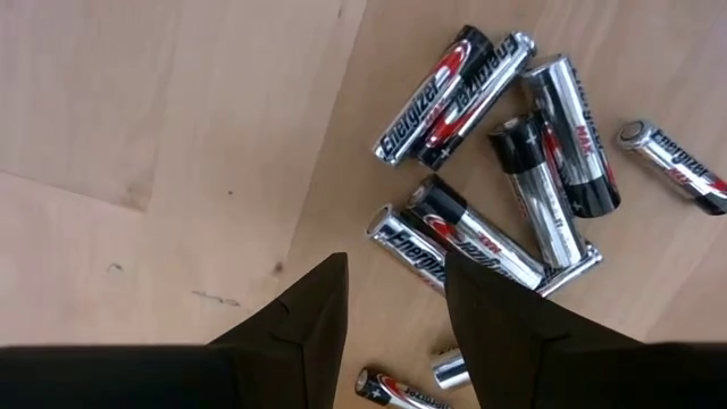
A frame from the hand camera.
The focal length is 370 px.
Is the target, the silver Energizer batteries @ (x=541, y=195), left or right of where the fingers are?
Answer:
right
Depth to the silver Energizer batteries @ (x=541, y=195), please. Answer in inches. No need to be exact. Leave out the unit.
Answer:
4
